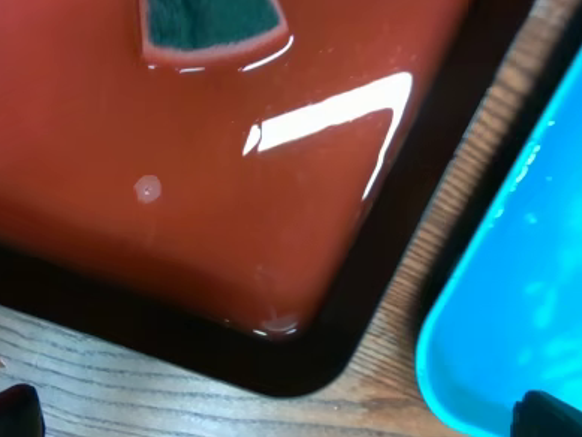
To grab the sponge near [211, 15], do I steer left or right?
left
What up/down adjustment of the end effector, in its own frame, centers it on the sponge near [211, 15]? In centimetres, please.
6.9 up
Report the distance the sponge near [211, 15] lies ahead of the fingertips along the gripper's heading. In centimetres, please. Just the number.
10.3
